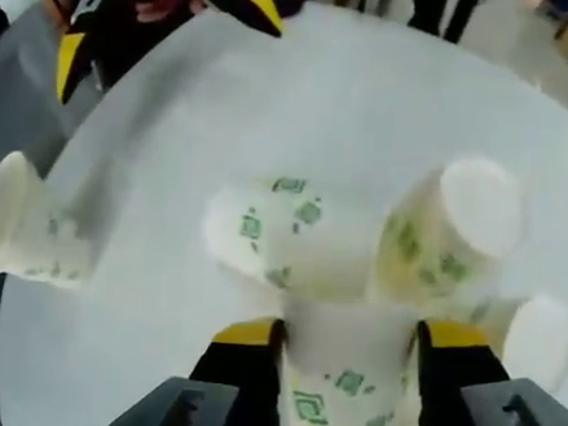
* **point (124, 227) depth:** 0.19 m
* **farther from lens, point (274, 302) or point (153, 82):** point (153, 82)
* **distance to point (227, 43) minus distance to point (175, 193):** 0.08 m
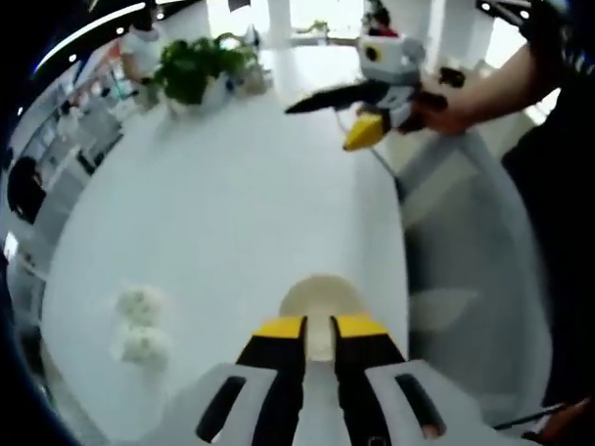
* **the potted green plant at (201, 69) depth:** 0.47 m
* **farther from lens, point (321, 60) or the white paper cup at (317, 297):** point (321, 60)
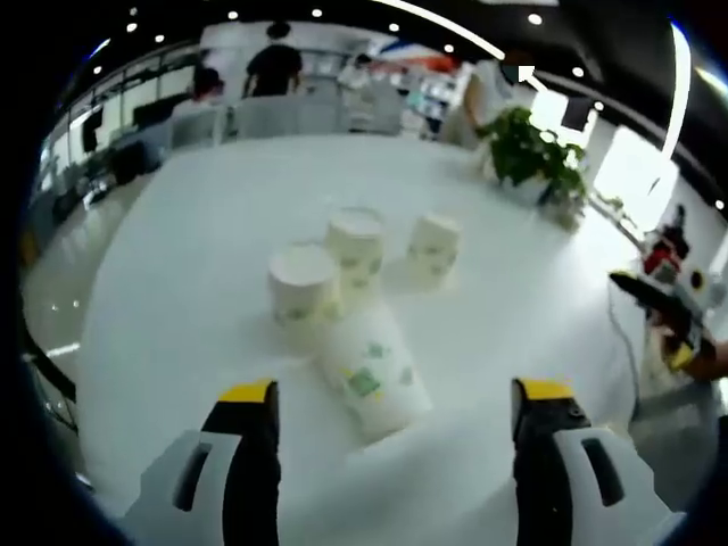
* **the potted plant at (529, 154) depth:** 0.55 m
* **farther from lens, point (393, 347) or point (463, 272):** point (463, 272)
